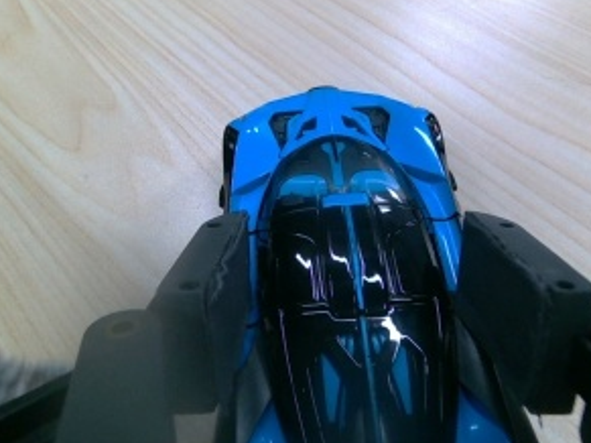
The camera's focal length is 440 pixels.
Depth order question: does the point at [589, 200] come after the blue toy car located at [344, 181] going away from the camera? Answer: Yep.
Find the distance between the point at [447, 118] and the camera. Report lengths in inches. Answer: 6.5 inches.
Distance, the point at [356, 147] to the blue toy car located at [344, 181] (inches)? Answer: 0.6 inches.
